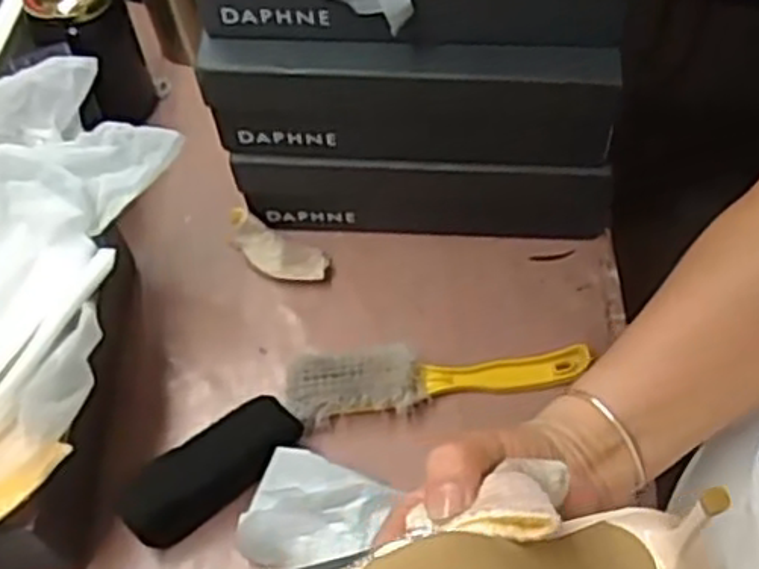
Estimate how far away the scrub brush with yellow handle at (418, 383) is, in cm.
70.6
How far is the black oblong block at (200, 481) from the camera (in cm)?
65.4
